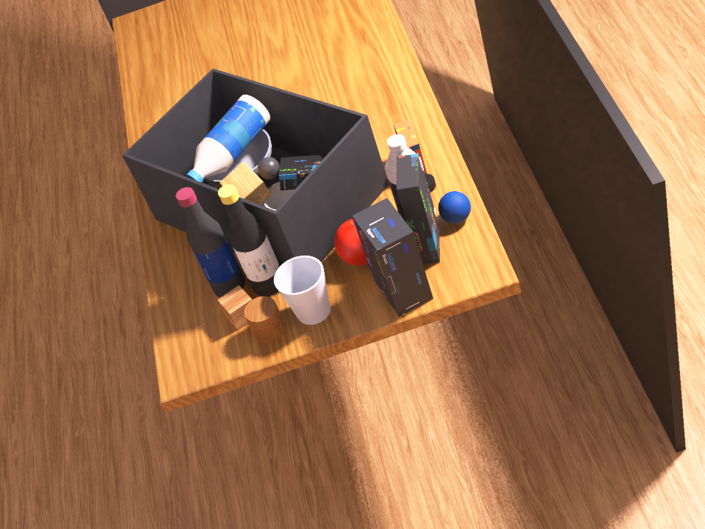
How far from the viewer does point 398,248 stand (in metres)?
1.840

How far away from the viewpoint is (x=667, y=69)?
3139 millimetres

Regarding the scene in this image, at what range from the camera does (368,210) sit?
188.8 centimetres

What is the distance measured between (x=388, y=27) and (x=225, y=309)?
2.684 feet

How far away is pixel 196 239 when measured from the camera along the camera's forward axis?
196.6 centimetres

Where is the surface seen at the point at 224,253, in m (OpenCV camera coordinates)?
(-0.219, -0.019, 2.002)

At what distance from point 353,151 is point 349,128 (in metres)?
0.071

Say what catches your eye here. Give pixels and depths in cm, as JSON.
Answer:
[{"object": "bottle", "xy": [250, 243], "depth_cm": 195.1}, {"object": "cup", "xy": [300, 281], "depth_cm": 198.4}]

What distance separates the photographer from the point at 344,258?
2008mm

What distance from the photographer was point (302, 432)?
8.618 ft

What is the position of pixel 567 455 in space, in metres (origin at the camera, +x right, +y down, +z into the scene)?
(0.443, 0.393, 2.419)

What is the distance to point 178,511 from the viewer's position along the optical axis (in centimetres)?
256.5

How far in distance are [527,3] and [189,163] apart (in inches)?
29.06

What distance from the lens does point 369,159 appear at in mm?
2088

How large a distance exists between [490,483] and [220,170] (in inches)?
34.14

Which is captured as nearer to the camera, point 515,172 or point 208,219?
point 208,219

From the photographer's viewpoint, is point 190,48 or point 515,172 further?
point 515,172

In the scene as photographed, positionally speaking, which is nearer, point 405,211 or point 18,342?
point 405,211
